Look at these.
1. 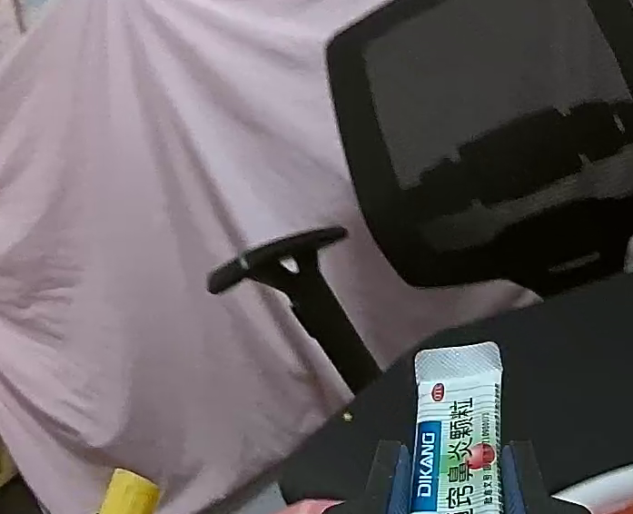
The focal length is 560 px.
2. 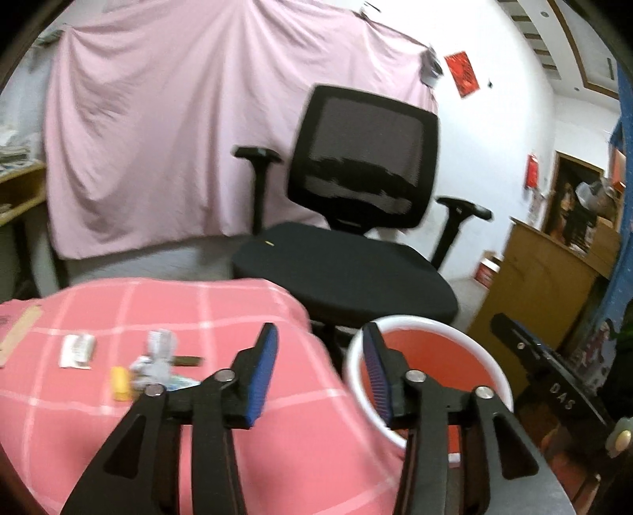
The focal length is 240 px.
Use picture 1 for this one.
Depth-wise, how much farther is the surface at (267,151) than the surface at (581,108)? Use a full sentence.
The difference in camera distance, the surface at (267,151) minus the surface at (581,108), is 44.1cm.
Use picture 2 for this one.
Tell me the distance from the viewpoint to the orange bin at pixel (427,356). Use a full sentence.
The range from the camera to the orange bin at pixel (427,356) is 40.3cm.
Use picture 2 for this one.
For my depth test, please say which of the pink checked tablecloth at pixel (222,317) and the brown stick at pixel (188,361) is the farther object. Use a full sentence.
Between the pink checked tablecloth at pixel (222,317) and the brown stick at pixel (188,361), the object deeper in the scene is the pink checked tablecloth.
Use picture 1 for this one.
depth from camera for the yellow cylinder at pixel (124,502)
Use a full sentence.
From the lens, the yellow cylinder at pixel (124,502) is about 14.1cm away.
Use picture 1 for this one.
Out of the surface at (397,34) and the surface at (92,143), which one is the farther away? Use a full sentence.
For the surface at (397,34) versus the surface at (92,143), the deeper object is the surface at (92,143).
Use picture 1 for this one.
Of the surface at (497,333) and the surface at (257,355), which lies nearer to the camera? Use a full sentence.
Between the surface at (257,355) and the surface at (497,333), the nearer to the camera turns out to be the surface at (497,333).
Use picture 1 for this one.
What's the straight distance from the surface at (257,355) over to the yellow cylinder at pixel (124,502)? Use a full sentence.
The real-world distance between the surface at (257,355) and the yellow cylinder at pixel (124,502) is approximately 95.8cm.
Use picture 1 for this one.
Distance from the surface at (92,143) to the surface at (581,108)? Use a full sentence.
Measured in 3D, the distance from the surface at (581,108) to the surface at (92,143) is 95.0cm.
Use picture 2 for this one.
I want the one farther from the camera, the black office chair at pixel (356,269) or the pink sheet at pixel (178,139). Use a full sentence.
From the camera's viewpoint, the farther of the black office chair at pixel (356,269) and the pink sheet at pixel (178,139) is the pink sheet.
